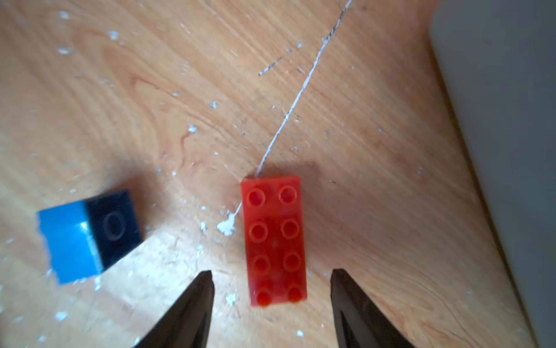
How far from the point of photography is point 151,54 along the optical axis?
0.11m

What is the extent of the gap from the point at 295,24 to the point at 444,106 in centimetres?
10.8

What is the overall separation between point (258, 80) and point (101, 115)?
92 mm

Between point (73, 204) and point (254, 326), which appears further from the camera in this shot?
point (254, 326)

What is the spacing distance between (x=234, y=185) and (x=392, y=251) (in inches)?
4.41

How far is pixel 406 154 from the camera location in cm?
12.7

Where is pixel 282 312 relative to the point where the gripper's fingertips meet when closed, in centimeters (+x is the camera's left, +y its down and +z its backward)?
(-0.6, 3.6, -3.1)

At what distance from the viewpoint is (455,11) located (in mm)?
98

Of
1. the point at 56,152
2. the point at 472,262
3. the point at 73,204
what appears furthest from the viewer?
the point at 472,262

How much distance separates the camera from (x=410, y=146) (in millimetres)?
127

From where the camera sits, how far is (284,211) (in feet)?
0.34

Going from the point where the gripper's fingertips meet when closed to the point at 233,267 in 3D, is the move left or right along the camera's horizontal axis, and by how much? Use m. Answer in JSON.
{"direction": "left", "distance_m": 0.025}

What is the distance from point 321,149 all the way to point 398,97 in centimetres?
5.9

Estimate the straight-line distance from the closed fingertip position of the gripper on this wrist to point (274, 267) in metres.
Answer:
0.007

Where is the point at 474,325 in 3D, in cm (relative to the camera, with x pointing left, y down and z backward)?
(-14.4, 10.3, -13.8)

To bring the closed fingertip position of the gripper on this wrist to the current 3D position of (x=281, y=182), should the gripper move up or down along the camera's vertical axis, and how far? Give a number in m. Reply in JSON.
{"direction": "up", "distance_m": 0.044}

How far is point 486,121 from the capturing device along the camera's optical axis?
105 millimetres

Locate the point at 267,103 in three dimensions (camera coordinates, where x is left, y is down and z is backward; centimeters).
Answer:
(0.3, -3.7, -11.8)

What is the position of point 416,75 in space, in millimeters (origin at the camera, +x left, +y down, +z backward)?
(-92, -56, -124)

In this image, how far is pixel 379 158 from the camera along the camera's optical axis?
0.13 metres

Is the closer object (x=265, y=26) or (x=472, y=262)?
(x=265, y=26)

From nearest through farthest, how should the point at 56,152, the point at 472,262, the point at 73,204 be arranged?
the point at 73,204
the point at 56,152
the point at 472,262

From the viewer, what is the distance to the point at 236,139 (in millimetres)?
118

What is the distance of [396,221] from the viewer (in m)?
0.13

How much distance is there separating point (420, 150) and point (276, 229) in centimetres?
10.6

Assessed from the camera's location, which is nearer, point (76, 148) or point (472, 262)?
point (76, 148)

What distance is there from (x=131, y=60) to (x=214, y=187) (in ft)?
0.27
